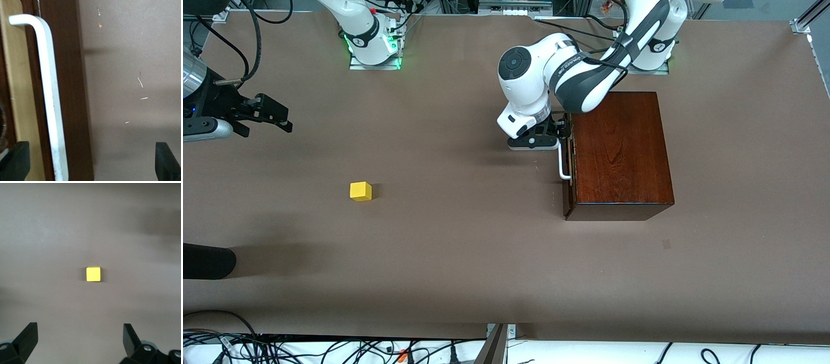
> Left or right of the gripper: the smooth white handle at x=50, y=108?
Left.
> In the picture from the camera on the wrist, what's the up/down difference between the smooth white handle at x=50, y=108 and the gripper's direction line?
26 mm up.
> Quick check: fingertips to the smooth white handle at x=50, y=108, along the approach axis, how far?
~16 mm.
